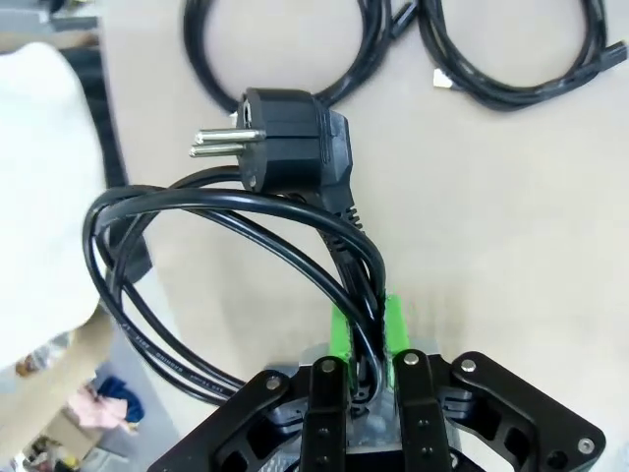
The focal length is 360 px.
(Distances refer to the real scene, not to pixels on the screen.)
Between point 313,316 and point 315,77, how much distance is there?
21.1 centimetres

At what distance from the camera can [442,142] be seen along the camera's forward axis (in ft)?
0.817

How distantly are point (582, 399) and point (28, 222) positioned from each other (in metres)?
0.592

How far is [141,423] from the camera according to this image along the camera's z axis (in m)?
2.118

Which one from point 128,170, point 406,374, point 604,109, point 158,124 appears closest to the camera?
point 406,374

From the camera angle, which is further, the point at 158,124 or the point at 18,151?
the point at 158,124

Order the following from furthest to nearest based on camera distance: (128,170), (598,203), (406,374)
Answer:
(128,170) > (598,203) > (406,374)

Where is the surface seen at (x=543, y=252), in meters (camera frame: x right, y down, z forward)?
(0.195, 0.009, 0.262)

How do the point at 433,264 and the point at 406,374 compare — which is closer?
the point at 406,374

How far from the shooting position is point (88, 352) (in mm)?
357

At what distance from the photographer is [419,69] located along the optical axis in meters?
0.232

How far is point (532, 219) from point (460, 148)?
0.281 feet

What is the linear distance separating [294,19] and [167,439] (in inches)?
104.69

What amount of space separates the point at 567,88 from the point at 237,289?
1.104ft

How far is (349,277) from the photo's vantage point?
0.441 feet

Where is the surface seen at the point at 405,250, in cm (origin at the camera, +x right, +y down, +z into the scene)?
(7.4, 0.7, 28.8)

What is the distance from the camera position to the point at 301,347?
351 mm

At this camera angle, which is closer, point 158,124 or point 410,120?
point 410,120

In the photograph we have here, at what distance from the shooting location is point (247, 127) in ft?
0.365

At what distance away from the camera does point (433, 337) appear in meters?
0.314

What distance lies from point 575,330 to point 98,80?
536 mm

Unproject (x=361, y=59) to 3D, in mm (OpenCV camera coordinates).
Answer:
(31, -126, 224)

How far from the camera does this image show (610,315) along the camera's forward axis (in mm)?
265
